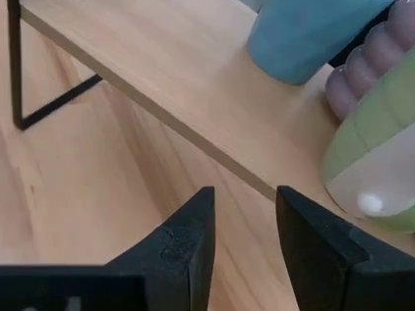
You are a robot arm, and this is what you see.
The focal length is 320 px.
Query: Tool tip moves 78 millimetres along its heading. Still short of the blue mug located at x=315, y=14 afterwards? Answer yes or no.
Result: yes
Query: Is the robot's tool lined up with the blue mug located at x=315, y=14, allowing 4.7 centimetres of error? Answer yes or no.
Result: no
